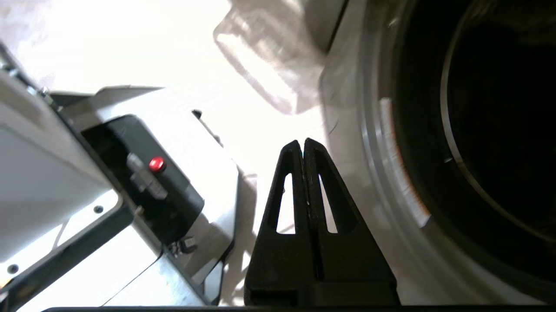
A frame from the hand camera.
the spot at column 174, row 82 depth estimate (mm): 882
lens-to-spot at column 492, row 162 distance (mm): 483
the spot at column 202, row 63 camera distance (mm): 905
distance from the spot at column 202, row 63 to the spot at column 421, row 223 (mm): 782
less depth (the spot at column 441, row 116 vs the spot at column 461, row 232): spot at column 461, row 232
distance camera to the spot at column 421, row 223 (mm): 467
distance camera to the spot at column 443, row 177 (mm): 475
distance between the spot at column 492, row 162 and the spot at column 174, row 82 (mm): 849
